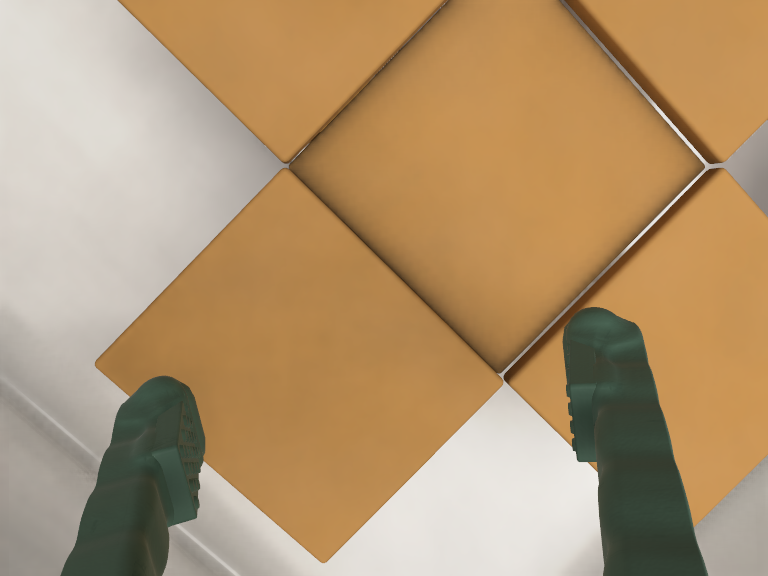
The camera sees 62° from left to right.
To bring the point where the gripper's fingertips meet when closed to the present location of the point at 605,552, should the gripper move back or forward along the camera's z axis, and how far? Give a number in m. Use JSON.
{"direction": "back", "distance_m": 0.078}

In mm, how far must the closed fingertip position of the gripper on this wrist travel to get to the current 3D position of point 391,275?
59

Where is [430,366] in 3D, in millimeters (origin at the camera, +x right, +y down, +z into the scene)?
(17, 28, 227)

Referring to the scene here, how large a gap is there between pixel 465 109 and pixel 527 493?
0.235 m

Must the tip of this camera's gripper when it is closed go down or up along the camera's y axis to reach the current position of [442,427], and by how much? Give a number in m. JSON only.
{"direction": "down", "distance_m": 0.025}

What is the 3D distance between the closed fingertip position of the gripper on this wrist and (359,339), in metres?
0.053

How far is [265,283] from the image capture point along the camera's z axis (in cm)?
21.8

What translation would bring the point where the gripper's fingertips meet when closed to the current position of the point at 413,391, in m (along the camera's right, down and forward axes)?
(0.012, 0.011, 0.056)

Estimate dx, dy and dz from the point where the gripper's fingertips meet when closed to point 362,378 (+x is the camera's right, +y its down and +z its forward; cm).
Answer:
(-0.7, 0.6, 5.4)

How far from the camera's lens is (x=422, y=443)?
230 millimetres

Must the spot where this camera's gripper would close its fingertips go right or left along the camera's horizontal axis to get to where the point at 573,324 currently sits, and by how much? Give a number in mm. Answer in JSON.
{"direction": "right", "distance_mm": 47}

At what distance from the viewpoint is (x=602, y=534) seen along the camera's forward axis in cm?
9.4

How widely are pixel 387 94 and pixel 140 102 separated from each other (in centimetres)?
16.1

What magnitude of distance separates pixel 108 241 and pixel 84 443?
0.109 metres

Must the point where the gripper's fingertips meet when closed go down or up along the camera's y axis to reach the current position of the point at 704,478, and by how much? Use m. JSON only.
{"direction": "down", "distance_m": 0.047}

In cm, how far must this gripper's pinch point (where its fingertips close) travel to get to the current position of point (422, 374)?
5.8

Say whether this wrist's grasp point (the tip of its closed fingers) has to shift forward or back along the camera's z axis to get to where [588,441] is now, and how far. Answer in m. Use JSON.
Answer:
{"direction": "back", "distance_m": 0.039}

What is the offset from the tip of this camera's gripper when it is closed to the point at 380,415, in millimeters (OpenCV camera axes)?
(0, 20, 56)

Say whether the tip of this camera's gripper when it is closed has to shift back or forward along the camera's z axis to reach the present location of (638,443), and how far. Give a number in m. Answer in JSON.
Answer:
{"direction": "back", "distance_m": 0.064}

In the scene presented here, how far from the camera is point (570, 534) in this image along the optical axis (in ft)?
1.220
